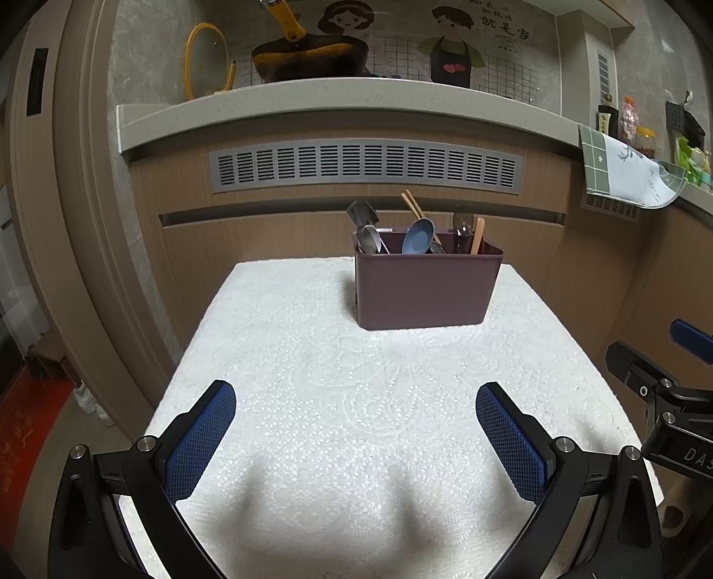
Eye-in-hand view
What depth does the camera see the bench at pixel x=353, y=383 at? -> Roughly 287 mm.
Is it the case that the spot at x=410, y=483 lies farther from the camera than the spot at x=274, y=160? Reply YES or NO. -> NO.
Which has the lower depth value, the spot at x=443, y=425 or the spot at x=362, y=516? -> The spot at x=362, y=516 is in front.
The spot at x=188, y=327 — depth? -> I'd say 624 mm.
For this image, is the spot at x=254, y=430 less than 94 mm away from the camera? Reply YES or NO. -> NO.
